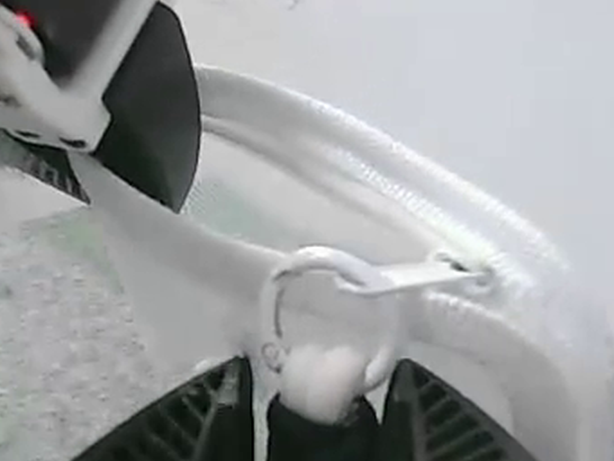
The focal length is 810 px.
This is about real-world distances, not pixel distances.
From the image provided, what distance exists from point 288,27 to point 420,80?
0.135 metres

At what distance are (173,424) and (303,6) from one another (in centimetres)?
56.1

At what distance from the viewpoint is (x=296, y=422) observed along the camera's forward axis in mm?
124

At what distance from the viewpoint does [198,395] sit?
120 mm

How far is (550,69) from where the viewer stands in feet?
1.653

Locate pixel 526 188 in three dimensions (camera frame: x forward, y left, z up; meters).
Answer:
(0.541, -0.147, 0.028)

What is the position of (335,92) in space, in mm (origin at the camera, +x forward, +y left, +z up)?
(638, -23, 109)

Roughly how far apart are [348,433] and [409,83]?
0.487 meters

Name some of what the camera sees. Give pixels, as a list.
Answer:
- white ring [330,294]
- pouch [485,269]

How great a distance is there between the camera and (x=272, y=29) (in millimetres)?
666

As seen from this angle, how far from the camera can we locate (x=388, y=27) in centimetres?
58.1

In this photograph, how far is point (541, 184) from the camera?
532mm

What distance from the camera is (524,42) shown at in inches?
20.09

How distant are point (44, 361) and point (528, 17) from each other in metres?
0.350

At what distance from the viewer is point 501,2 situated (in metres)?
0.513
